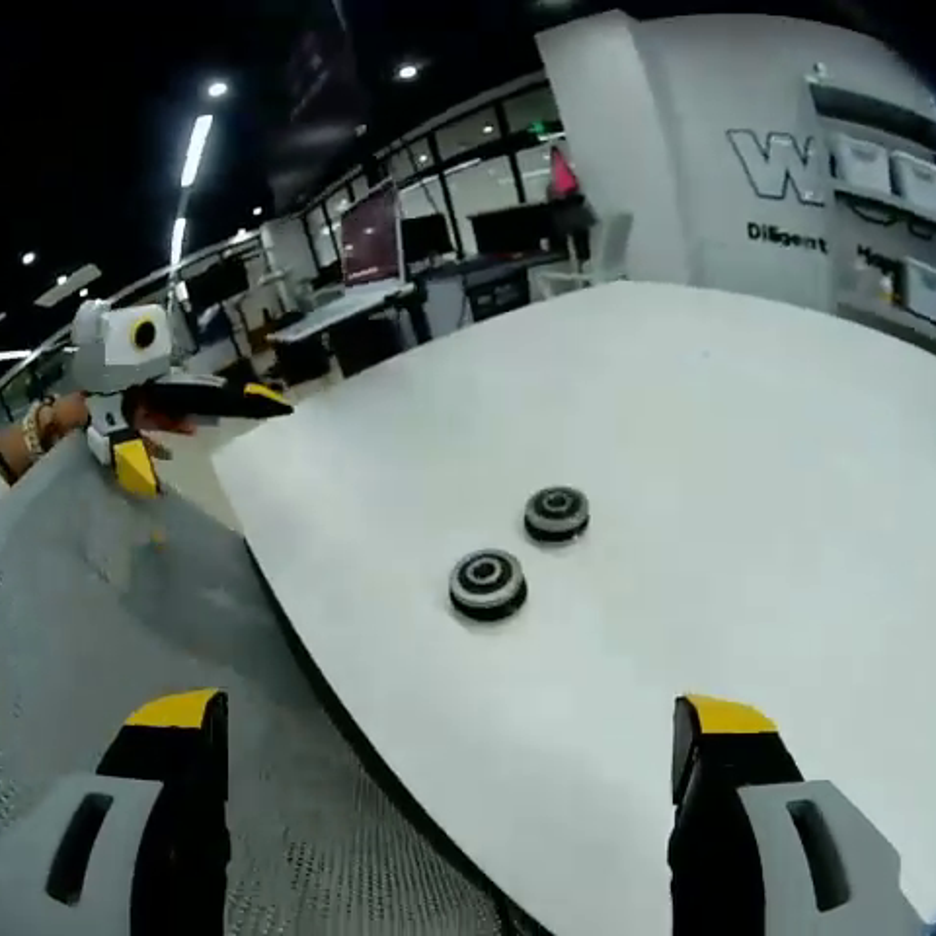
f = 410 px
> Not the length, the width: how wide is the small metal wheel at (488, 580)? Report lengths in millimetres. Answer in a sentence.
It's about 58 mm across.
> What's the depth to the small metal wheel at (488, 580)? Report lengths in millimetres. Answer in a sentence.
The small metal wheel at (488, 580) sits about 311 mm away.
